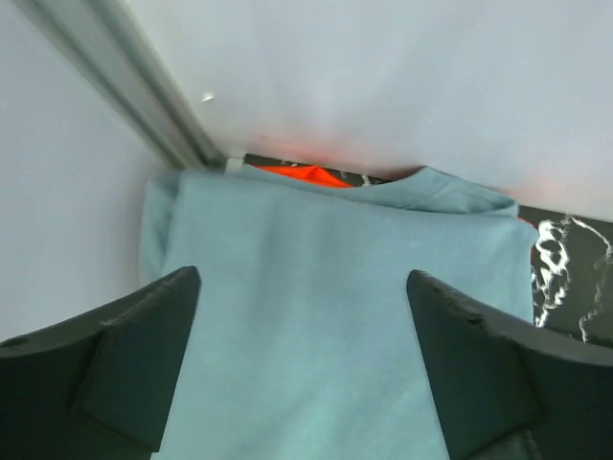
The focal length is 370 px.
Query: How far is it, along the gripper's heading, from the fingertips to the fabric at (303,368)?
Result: The fabric at (303,368): 0.6 in.
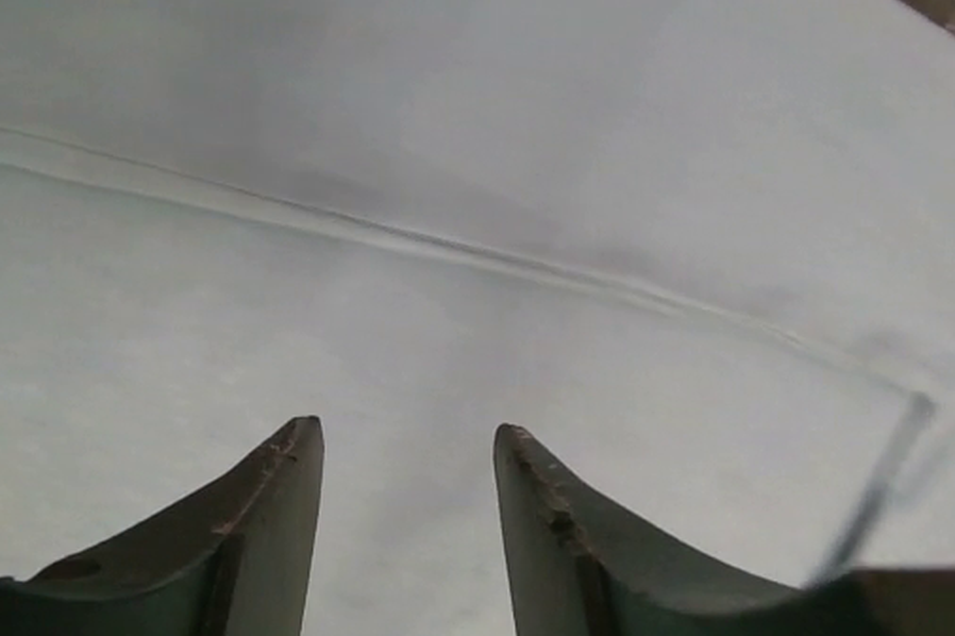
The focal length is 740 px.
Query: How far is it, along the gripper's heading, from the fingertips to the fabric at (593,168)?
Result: The fabric at (593,168): 4.4 in.
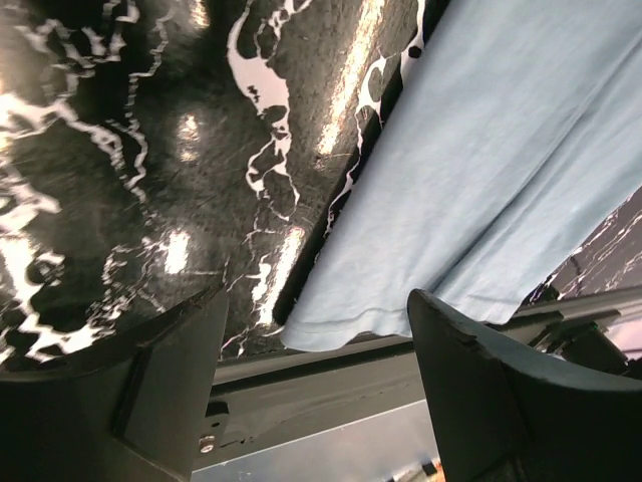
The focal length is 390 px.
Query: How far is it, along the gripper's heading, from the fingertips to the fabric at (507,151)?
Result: The fabric at (507,151): 3.8 in.
